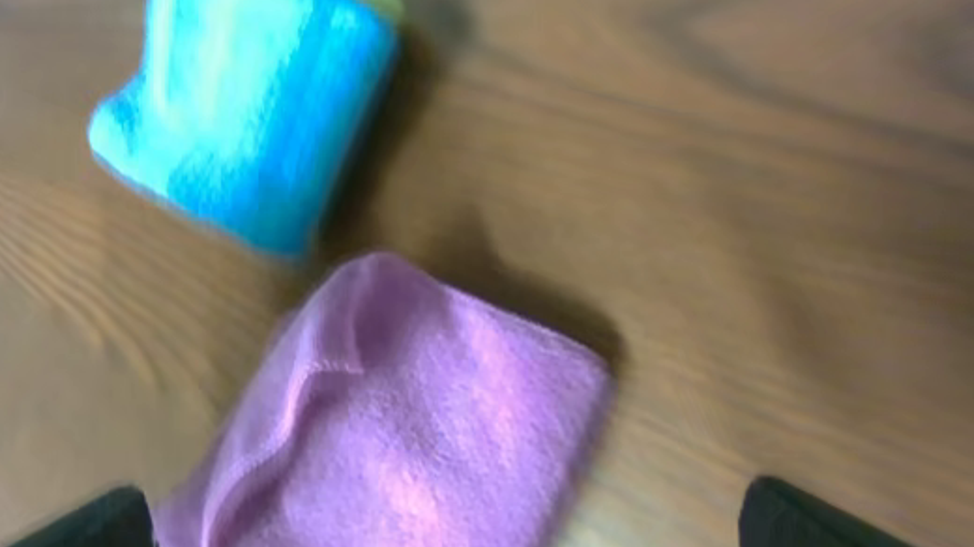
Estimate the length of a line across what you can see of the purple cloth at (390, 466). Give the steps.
Real size ≈ 12.1 cm
Edges: (243, 397), (545, 539)
Size in pixels = √((545 − 243)² + (539 − 397)²) = 334 px
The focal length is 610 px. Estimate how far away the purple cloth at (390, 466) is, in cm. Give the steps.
Distance = focal length × real size / size in pixels = 610 × 12.1 / 334 = 22.1 cm
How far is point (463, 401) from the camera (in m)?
0.22
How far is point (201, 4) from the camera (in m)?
0.30
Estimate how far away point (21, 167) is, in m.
0.49
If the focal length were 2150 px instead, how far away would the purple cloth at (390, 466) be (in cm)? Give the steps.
Distance = focal length × real size / size in pixels = 2150 × 12.1 / 334 = 77.9 cm
